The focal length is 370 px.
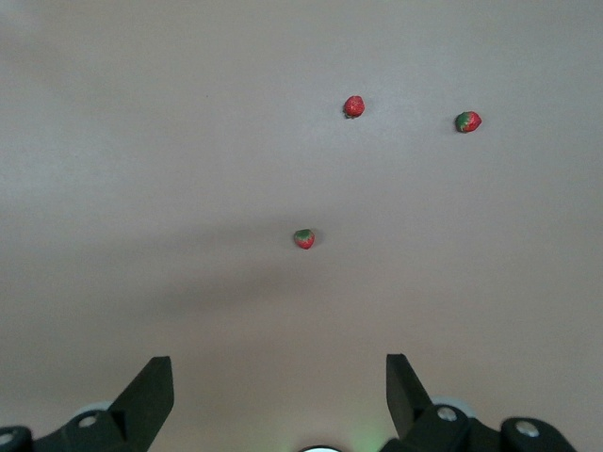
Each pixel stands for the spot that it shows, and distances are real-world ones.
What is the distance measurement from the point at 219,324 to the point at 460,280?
437mm

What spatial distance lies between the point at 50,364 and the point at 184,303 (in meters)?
0.29

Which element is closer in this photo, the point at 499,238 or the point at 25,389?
the point at 499,238

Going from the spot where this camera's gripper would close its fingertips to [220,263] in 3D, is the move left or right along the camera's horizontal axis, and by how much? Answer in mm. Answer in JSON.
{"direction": "left", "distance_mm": 135}

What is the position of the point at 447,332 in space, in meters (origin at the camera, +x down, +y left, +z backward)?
(0.191, -0.258, -0.655)

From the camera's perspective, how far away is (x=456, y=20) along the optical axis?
56.4 centimetres

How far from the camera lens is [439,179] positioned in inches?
24.01

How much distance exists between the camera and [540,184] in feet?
1.99

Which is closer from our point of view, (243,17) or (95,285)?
(243,17)

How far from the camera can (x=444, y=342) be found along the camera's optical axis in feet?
2.16

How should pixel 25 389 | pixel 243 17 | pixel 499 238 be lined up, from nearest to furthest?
pixel 243 17 → pixel 499 238 → pixel 25 389

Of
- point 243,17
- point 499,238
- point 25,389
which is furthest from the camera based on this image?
point 25,389

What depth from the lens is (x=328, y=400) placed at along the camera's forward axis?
684 mm

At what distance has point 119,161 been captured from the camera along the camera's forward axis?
616mm

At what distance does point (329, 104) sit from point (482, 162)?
0.27 m

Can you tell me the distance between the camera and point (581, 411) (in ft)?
2.22

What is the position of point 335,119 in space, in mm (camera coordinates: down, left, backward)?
(-178, -52, -597)

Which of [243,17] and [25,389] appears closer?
[243,17]

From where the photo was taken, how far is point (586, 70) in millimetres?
571

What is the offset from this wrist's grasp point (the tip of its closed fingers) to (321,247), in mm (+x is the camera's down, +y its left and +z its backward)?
(-25, -42, -471)

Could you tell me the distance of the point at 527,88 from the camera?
22.82 inches

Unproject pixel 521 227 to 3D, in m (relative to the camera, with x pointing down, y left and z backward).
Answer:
(0.000, -0.373, -0.620)

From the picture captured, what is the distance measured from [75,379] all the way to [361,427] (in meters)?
0.55

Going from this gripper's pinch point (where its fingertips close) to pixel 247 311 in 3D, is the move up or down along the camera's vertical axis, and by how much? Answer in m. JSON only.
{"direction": "down", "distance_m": 0.091}

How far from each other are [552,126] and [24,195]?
89.9cm

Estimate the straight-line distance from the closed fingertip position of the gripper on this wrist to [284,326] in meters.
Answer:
0.51

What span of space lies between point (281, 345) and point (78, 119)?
0.52 metres
